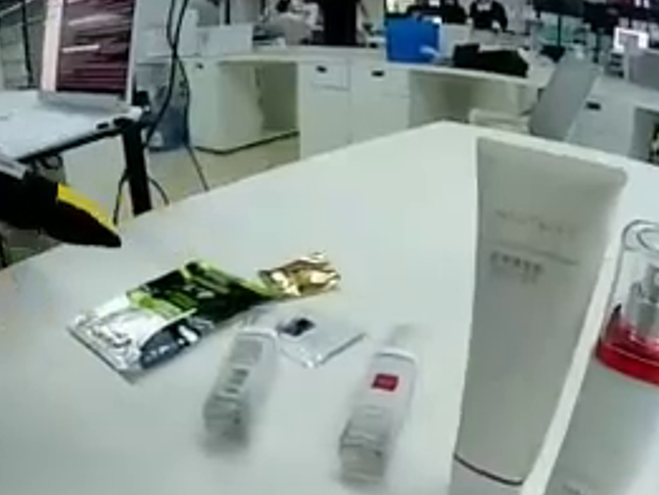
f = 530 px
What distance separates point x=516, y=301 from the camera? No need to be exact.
21 cm

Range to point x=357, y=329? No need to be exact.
43 cm

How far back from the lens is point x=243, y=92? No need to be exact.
389 cm

